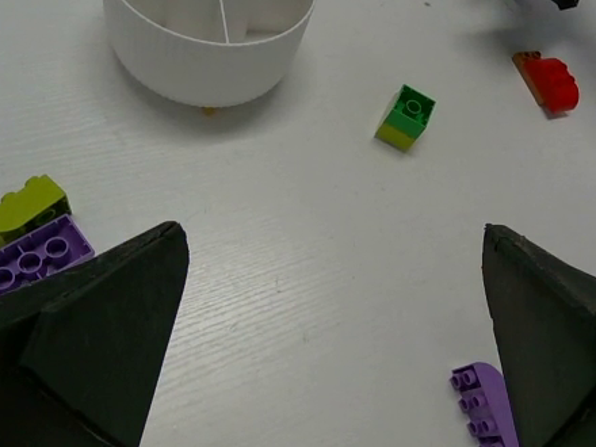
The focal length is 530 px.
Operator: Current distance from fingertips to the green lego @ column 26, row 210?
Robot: 251 millimeters
